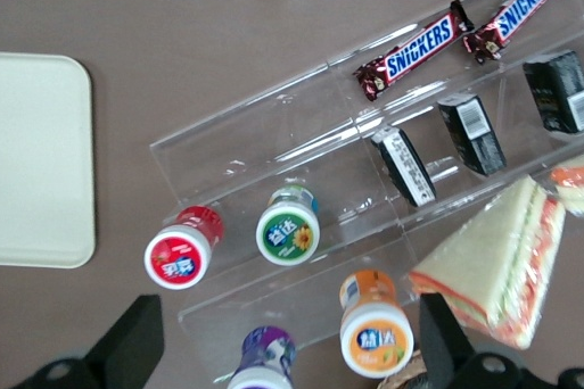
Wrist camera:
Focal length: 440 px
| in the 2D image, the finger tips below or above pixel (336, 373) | above |
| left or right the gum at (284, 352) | left |
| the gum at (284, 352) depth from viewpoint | 39.0 cm |
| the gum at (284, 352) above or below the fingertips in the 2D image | below |
